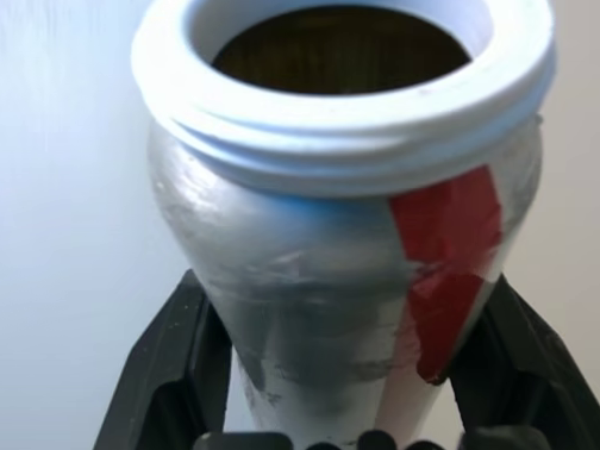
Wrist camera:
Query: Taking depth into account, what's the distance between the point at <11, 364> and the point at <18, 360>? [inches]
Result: 0.3 inches
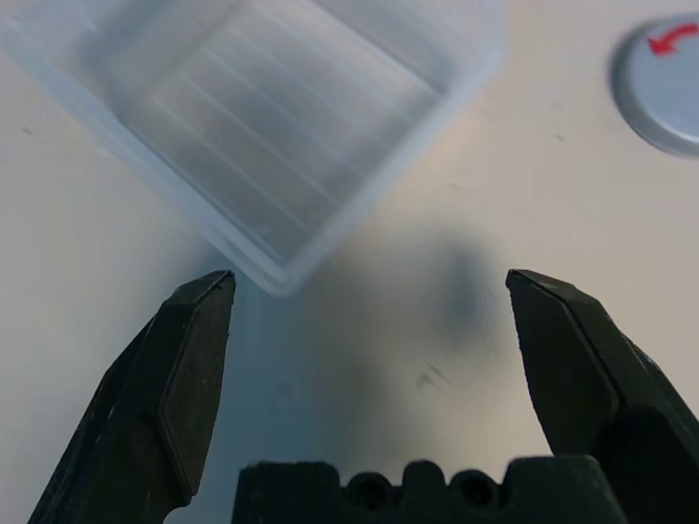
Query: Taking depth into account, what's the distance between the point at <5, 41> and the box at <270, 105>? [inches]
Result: 4.2 inches
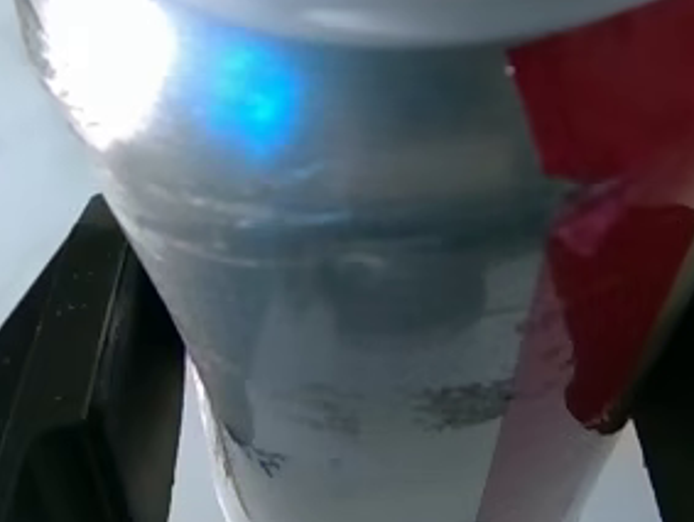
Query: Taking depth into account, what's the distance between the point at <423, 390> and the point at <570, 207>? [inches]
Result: 0.9 inches
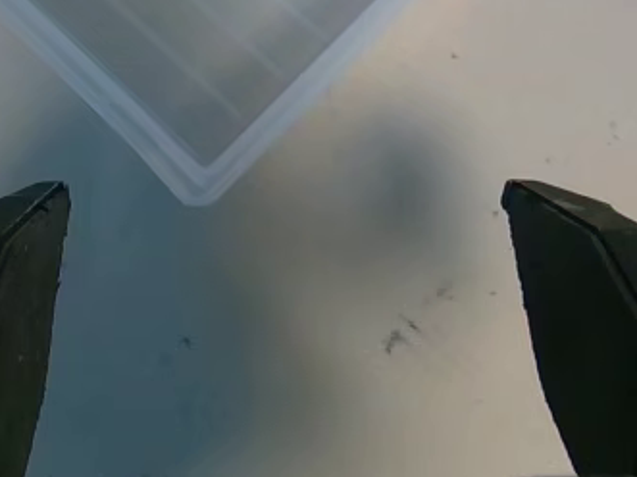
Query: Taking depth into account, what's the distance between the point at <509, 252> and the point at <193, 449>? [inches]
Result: 2.9 inches
